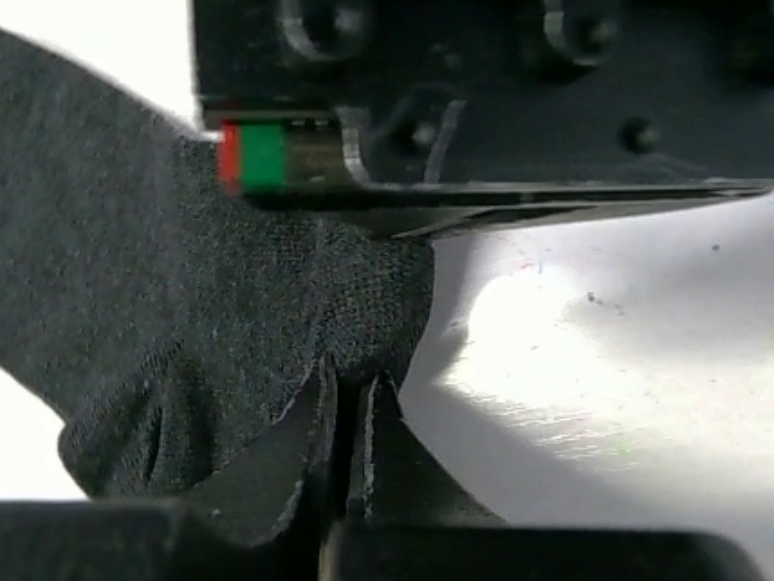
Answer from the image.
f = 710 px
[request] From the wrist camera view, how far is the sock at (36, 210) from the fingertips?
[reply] 4.6 in, roughly.
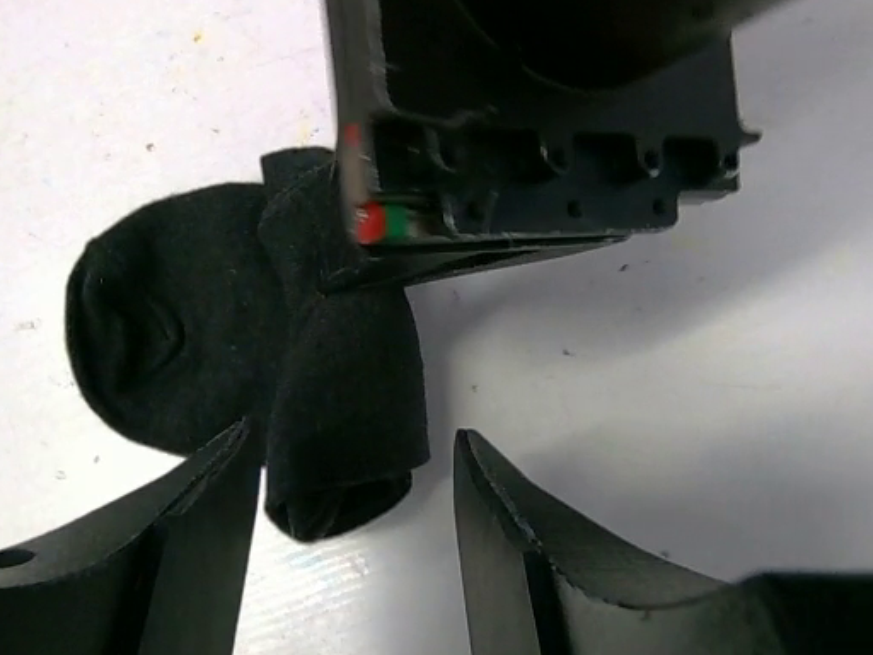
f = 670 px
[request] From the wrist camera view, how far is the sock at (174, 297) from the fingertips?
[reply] 3.8 in, roughly.
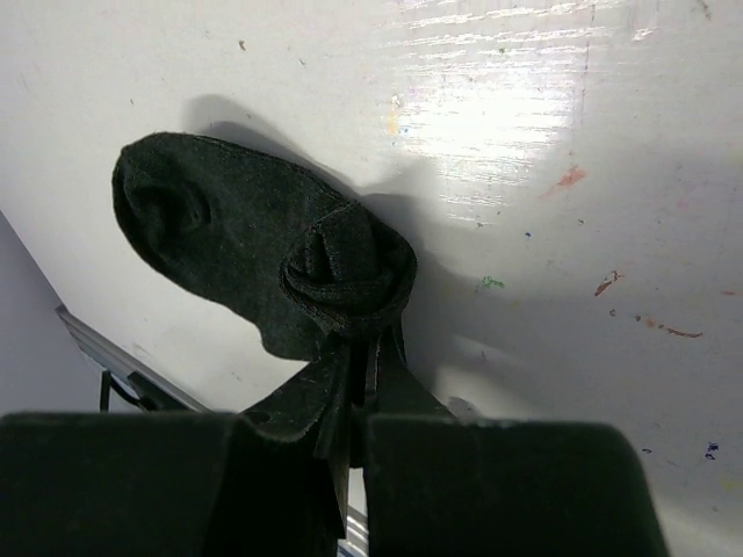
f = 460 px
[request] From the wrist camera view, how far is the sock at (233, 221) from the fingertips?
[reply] 2.9 in, roughly.
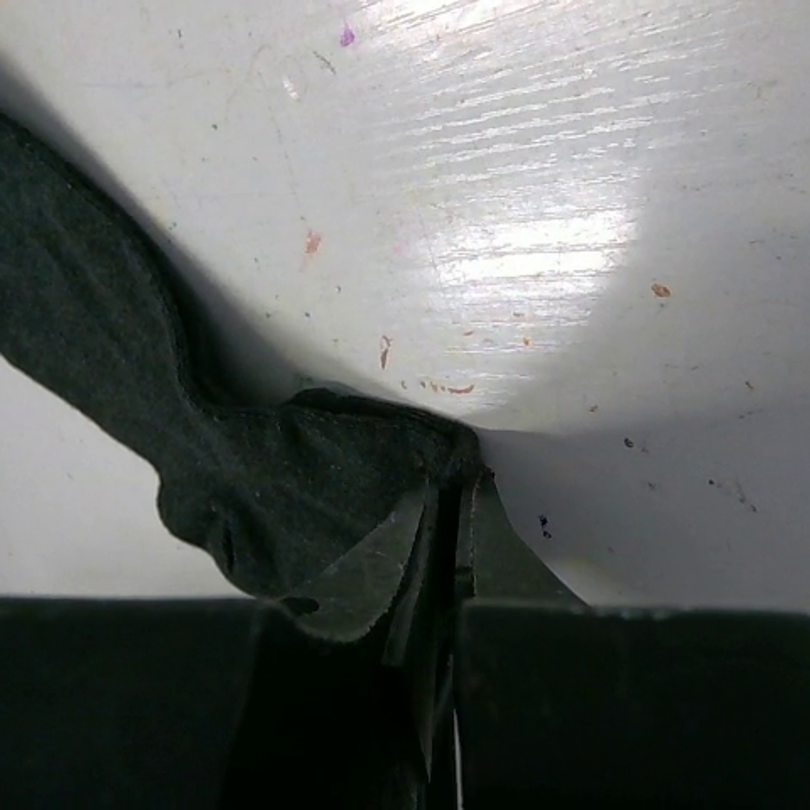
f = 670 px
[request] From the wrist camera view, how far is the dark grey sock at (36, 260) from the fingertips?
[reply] 5.3 in, roughly.
